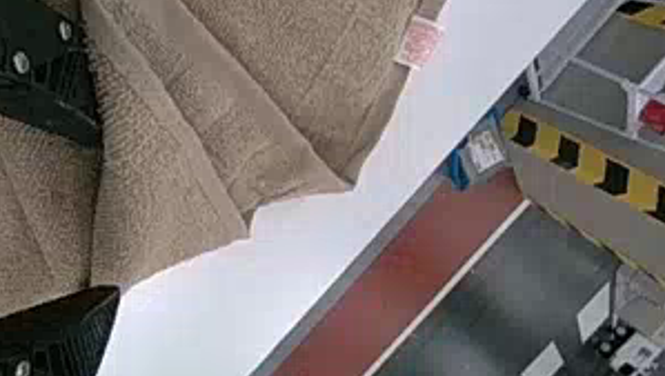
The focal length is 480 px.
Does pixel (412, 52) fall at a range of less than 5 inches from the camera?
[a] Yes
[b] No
[b]

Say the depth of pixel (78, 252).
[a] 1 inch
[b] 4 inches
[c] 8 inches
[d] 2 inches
[c]

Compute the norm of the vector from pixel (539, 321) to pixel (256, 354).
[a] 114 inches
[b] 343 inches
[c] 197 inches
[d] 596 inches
[c]

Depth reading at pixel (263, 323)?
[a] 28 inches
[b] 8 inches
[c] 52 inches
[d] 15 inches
[d]

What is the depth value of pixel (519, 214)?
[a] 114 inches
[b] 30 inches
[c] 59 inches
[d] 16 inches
[a]

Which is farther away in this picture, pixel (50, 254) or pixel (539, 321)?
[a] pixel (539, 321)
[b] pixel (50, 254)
[a]

